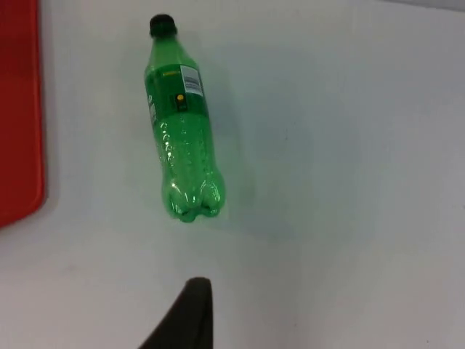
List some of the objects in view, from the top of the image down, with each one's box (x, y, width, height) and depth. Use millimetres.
- red plastic tray: [0, 0, 44, 226], 470 mm
- green plastic bottle: [145, 15, 80, 207], 417 mm

